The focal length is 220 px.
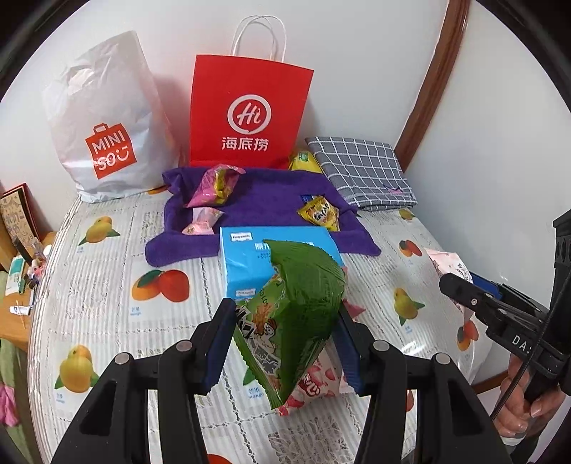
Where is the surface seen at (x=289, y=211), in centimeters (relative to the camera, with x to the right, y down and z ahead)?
(1.5, -7.0, 41.8)

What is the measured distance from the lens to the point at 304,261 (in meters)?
0.105

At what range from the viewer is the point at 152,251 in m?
0.263

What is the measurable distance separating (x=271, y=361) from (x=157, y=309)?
7.92 inches

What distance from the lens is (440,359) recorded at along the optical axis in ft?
0.197

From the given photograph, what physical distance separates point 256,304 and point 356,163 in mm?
564

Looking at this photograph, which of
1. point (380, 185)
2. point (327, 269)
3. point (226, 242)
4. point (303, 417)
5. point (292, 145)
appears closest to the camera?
point (327, 269)

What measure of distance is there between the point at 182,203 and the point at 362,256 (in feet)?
1.088

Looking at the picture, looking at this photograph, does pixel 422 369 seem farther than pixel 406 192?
No

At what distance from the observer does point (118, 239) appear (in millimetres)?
285

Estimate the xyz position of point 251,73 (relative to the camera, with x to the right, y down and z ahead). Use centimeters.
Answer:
(-5.2, -31.0, 29.5)

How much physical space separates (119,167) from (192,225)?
0.638 ft

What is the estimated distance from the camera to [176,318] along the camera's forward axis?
23.4 centimetres

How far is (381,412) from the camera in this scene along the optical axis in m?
0.045

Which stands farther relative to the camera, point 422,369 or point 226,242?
point 226,242

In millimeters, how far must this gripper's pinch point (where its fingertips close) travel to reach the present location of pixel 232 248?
139

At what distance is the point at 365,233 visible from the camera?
373 millimetres

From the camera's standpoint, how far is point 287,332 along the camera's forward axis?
93mm

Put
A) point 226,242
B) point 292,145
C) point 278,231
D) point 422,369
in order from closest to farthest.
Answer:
point 422,369, point 226,242, point 278,231, point 292,145

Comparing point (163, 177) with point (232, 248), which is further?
point (163, 177)

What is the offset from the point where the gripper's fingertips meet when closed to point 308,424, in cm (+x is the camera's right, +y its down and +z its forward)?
(3.0, 15.6, 4.9)

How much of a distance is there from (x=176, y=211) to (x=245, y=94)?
24.3 cm

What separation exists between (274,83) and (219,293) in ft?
1.221

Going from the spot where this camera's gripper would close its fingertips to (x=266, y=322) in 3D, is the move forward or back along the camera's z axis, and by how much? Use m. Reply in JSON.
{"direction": "back", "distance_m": 0.031}

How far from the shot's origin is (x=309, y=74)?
0.325 meters

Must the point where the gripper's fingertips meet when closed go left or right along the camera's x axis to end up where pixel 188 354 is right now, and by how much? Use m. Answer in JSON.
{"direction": "left", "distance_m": 0.034}

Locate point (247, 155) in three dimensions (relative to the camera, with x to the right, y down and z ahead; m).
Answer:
(-0.070, -0.194, 0.426)
